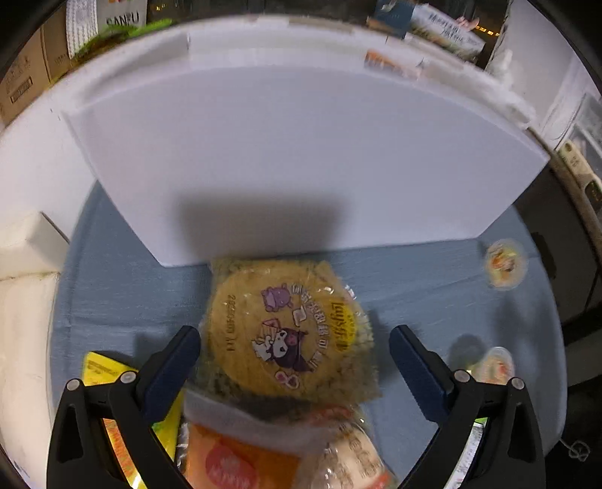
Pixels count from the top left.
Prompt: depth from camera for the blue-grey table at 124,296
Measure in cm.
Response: 12.7

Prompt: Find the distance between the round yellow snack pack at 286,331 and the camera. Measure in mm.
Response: 112

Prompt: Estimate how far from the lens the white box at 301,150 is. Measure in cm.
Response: 7.7

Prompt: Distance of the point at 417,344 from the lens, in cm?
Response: 8.7

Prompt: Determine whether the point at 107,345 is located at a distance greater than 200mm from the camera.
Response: no

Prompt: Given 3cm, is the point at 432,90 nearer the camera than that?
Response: no

